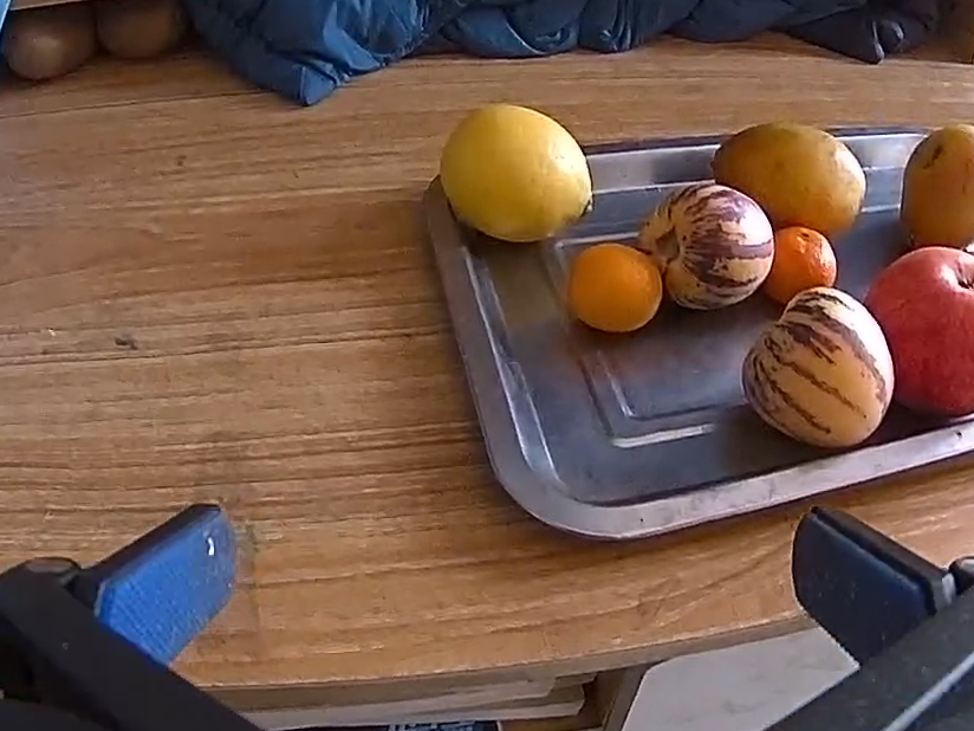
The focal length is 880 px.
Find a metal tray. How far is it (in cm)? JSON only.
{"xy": [609, 433], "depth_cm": 30.6}
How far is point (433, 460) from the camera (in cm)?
29.4
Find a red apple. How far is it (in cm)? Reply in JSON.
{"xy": [956, 331], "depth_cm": 28.7}
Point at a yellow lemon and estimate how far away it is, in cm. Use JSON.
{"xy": [517, 178], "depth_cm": 35.4}
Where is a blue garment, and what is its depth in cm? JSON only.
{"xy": [300, 38], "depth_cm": 45.4}
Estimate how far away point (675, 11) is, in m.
0.522
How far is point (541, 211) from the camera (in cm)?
35.8
